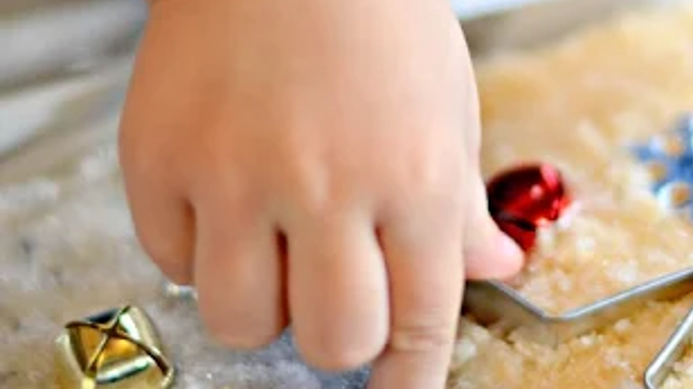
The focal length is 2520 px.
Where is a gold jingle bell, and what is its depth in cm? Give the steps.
Pixel: (113, 360)
Edges: (57, 358), (172, 363)
Size in the image = sqrt((172 - 57)^2 + (363 - 358)^2) = 115 px
True size: about 1.9 cm
Distance from the camera = focal length * true size / size in the image = 2520 * 1.9 / 115 = 41.6 cm
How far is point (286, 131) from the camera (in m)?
0.365
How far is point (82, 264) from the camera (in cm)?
45.2
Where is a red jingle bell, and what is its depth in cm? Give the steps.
Pixel: (527, 201)
Edges: (500, 228), (556, 169)
Size in the image = sqrt((556 - 500)^2 + (228 - 169)^2) = 81 px
True size: about 1.5 cm
Distance from the camera = focal length * true size / size in the image = 2520 * 1.5 / 81 = 46.7 cm
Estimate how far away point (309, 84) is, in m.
0.365
